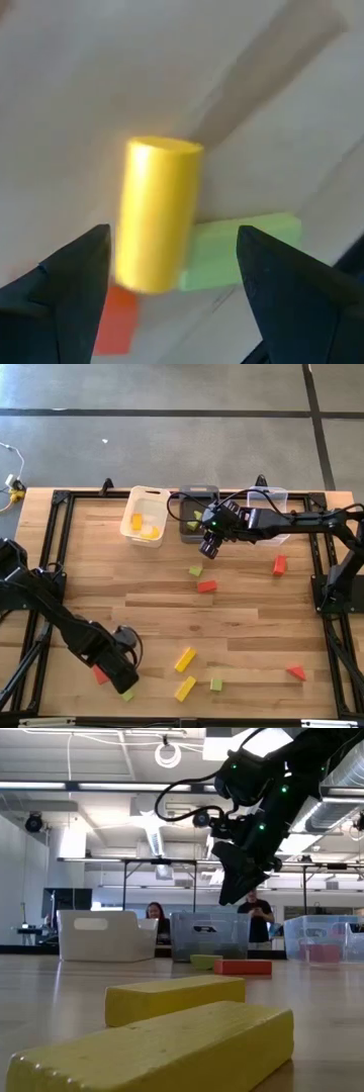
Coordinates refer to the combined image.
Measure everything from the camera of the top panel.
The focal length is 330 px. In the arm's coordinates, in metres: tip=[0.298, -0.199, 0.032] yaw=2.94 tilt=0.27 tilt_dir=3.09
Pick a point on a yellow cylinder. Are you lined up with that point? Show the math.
Yellow cylinder: at (157, 214)
Going straight down, the gripper lands at: (162, 218)
Error right in the picture ~ -0.002 m
Error up in the picture ~ 0.002 m
Picture right, in the arm's axes = (cos(yaw), sin(yaw)) = (cos(2.94), sin(2.94)) = (-0.980, 0.200)
Picture up, in the arm's axes = (-sin(yaw), cos(yaw)) = (-0.200, -0.980)
Move = error right * picture right + error up * picture up = -0.002 * (-0.980, 0.200) + 0.002 * (-0.200, -0.980) = (0.002, -0.002) m
Target = tip + move = (0.298, -0.199) + (0.002, -0.002) = (0.300, -0.201) m
Length of the move = sqrt(0.002**2 + (-0.002)**2) = 0.003 m
Lined up (within 0.02 m)? 0.003 < 0.02, so yes
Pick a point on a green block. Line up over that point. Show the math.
Green block: at (216, 257)
Going straight down, the gripper lands at: (162, 218)
Error right in the picture ~ 0.032 m
Error up in the picture ~ -0.031 m
Picture right, in the arm's axes = (cos(yaw), sin(yaw)) = (cos(2.94), sin(2.94)) = (-0.980, 0.200)
Picture up, in the arm's axes = (-sin(yaw), cos(yaw)) = (-0.200, -0.980)
Move = error right * picture right + error up * picture up = 0.032 * (-0.980, 0.200) + (-0.031) * (-0.200, -0.980) = (-0.025, 0.037) m
Target = tip + move = (0.298, -0.199) + (-0.025, 0.037) = (0.273, -0.162) m
Length of the move = sqrt((-0.025)**2 + 0.037**2) = 0.045 m
Lined up to begin with (within 0.02 m)? 0.045 >= 0.02, so no
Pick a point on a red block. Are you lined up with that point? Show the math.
Red block: at (117, 318)
Going straight down, the gripper lands at: (162, 218)
Error right in the picture ~ -0.018 m
Error up in the picture ~ -0.058 m
Picture right, in the arm's axes = (cos(yaw), sin(yaw)) = (cos(2.94), sin(2.94)) = (-0.980, 0.200)
Picture up, in the arm's axes = (-sin(yaw), cos(yaw)) = (-0.200, -0.980)
Move = error right * picture right + error up * picture up = -0.018 * (-0.980, 0.200) + (-0.058) * (-0.200, -0.980) = (0.029, 0.053) m
Target = tip + move = (0.298, -0.199) + (0.029, 0.053) = (0.327, -0.146) m
Length of the move = sqrt(0.029**2 + 0.053**2) = 0.060 m
Lined up (within 0.02 m)? 0.060 >= 0.02, so no
